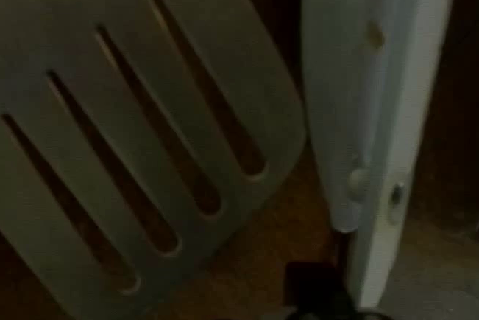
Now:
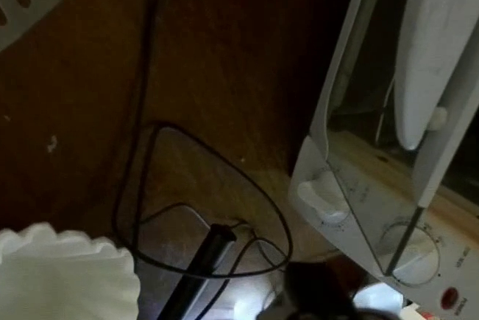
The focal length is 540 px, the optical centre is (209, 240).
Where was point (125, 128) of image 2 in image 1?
out of view
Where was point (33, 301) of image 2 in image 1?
out of view
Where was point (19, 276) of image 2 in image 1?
out of view
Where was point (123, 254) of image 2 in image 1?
out of view
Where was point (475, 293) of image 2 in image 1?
out of view
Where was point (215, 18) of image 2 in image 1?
[431, 160]
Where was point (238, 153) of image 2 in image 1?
out of view
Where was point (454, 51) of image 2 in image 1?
out of view
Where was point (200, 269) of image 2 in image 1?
out of view
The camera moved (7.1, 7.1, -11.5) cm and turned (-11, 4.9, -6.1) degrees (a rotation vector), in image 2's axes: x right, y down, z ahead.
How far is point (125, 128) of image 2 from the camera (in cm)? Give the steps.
Same point in image 1: out of view, so can't triangulate
Depth by eye ≈ 33.9 cm
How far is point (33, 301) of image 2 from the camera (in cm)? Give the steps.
Same point in image 1: out of view, so can't triangulate
Depth by eye ≈ 36.8 cm
